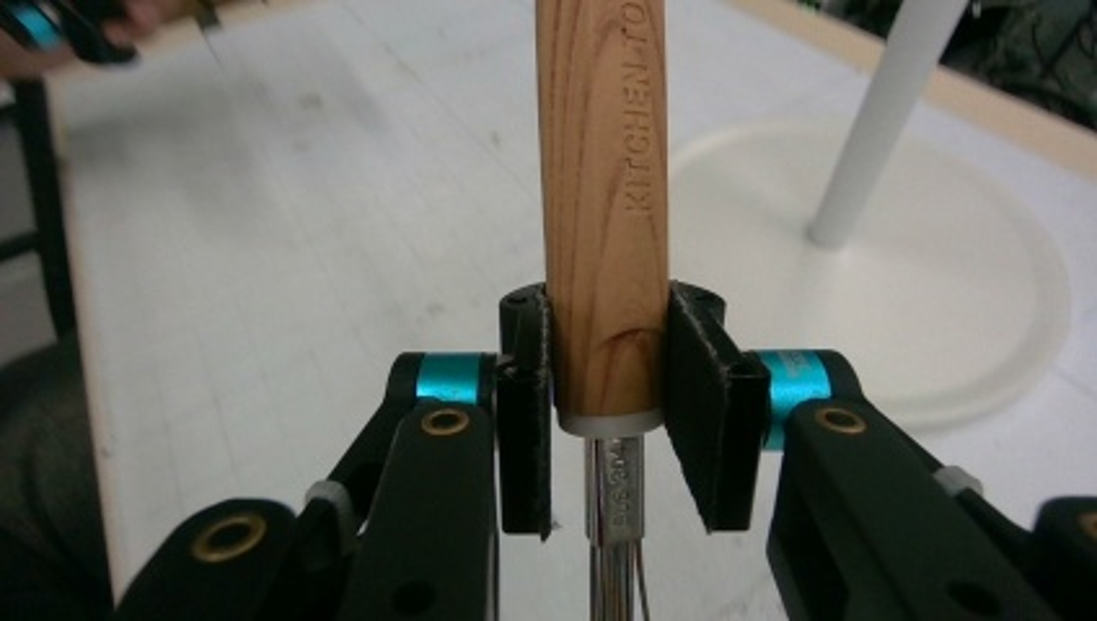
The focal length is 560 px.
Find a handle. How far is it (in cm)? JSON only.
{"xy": [598, 37], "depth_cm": 8.7}
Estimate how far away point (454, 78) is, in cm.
42.5
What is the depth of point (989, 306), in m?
0.253
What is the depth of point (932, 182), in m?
0.303
